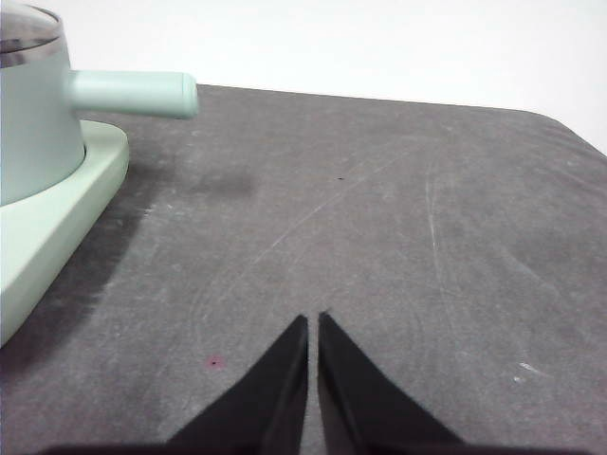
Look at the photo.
If I'm looking through this camera, how far away is point (212, 337)? [cm] Reply in plain English. Answer: The estimated depth of point (212, 337) from the camera is 26.5 cm.
Roughly how far is point (214, 69) from point (275, 262) in the actual scene? [cm] Reply in plain English. Answer: Point (214, 69) and point (275, 262) are 45.6 cm apart.
Estimate depth: point (147, 269). [cm] Reply in plain English. Answer: The camera depth at point (147, 269) is 31.0 cm.
Seen from the camera, which is farther off, point (13, 162) or point (350, 23)? Reply in plain English. Answer: Out of point (13, 162) and point (350, 23), the one further from the camera is point (350, 23).
Of the two, point (214, 69) and point (275, 262), which is closest to the camera? Reply in plain English. Answer: Of the two, point (214, 69) and point (275, 262), the one nearest the camera is point (275, 262).
Camera-to-point (471, 373) range? [cm] Reply in plain English. Answer: Seen from the camera, point (471, 373) lies at a depth of 26.2 cm.
What's the straight distance from point (147, 269) over to point (350, 23)? [cm] Reply in plain English. Answer: As the crow flies, point (147, 269) to point (350, 23) is 50.7 cm.
